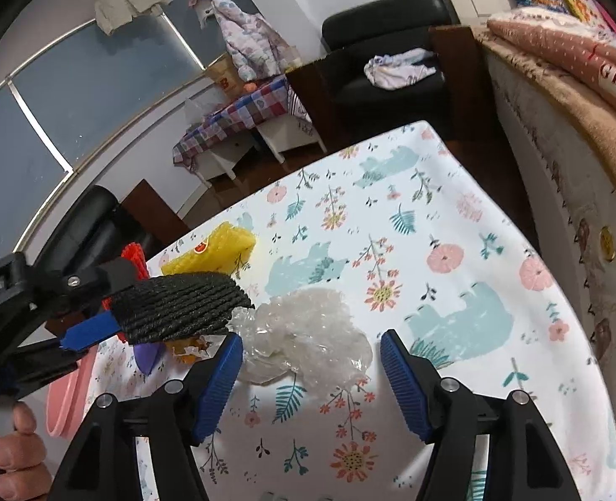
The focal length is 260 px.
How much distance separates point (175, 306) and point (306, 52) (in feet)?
5.431

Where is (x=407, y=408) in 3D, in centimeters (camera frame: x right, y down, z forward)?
(3.4, 5.4, 7.2)

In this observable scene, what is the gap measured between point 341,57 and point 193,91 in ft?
5.005

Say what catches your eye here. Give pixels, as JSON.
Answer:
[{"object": "pink bucket", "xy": [73, 401]}, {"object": "black foam net", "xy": [182, 308]}]

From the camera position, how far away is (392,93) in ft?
2.961

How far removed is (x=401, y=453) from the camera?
0.265ft

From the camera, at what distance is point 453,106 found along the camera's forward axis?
0.836 meters

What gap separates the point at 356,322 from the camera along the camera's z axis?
5.48 inches

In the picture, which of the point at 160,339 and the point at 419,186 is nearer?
the point at 160,339

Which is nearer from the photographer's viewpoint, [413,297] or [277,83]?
[413,297]

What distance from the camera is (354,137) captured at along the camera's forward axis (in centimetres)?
122.4

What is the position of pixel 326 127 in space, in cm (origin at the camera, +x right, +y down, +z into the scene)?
(9.1, -64.8, 124.5)

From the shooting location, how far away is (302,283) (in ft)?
0.588

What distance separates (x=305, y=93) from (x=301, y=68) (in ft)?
0.461

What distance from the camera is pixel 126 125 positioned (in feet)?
4.774

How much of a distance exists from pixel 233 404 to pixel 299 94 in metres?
1.333

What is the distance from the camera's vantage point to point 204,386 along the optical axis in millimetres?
72

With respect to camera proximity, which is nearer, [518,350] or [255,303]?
[518,350]
